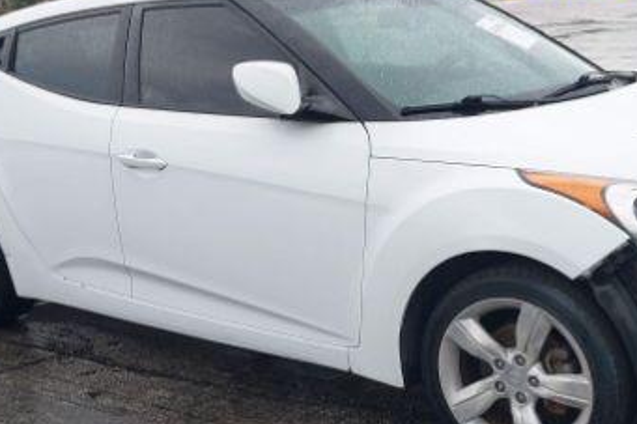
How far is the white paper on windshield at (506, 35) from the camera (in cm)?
450.0
